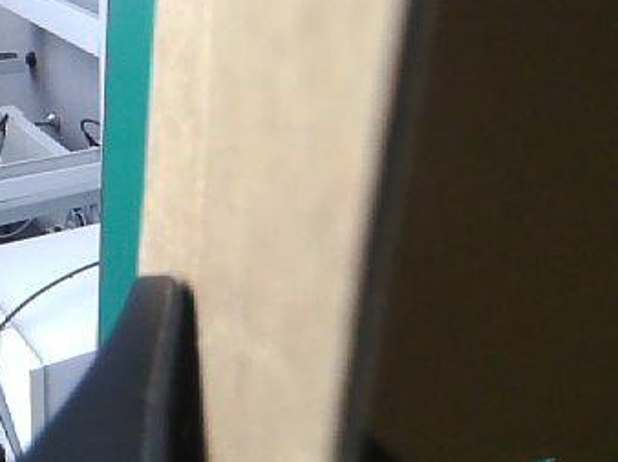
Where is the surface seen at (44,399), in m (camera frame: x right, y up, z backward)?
(-0.399, -0.254, -1.379)

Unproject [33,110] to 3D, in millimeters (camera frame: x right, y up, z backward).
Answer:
(-761, 329, -2428)

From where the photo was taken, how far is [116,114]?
1.898 feet

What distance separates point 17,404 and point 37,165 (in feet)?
1.952

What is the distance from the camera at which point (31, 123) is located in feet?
7.741

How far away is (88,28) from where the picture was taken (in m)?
1.883

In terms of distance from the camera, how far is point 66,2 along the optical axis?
198.5cm

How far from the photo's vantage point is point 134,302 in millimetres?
108

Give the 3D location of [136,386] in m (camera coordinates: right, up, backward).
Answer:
(-0.017, -0.015, -0.089)

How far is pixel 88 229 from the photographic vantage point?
1760 millimetres

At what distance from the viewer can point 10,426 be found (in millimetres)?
1465

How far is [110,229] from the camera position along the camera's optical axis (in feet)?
2.016

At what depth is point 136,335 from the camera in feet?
0.325
